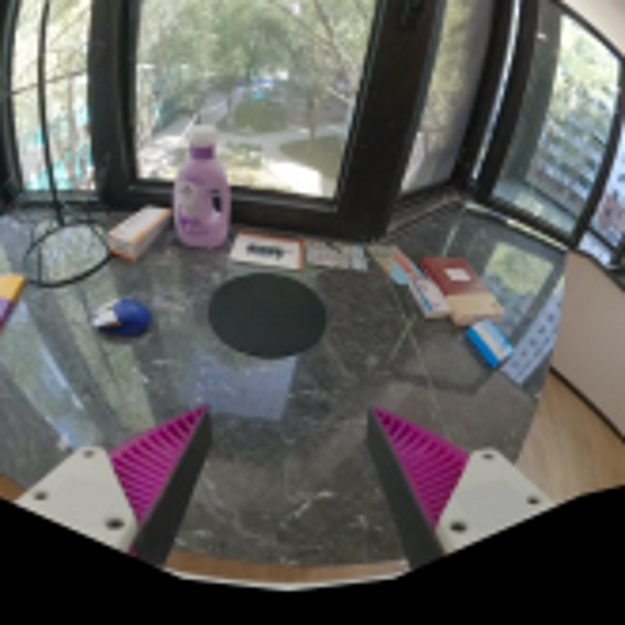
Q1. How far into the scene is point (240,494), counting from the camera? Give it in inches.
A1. Approx. 14.7 inches

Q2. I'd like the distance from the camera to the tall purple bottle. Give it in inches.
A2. Approx. 24.6 inches

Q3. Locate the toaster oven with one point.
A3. This photo doesn't show any toaster oven.

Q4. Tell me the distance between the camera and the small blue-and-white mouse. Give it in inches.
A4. Approx. 19.3 inches

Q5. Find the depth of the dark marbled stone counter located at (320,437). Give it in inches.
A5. Approx. 18.0 inches

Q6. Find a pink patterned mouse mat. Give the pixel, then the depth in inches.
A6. I'd need a view that shows the pink patterned mouse mat, and this one doesn't.

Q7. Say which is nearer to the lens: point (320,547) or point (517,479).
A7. Point (517,479)

